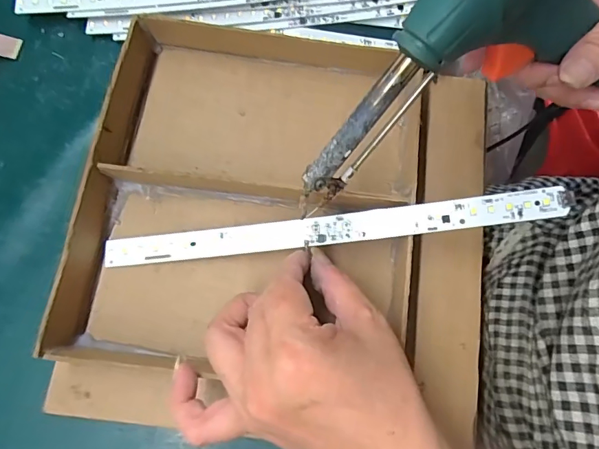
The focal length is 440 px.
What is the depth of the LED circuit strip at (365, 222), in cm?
26.9
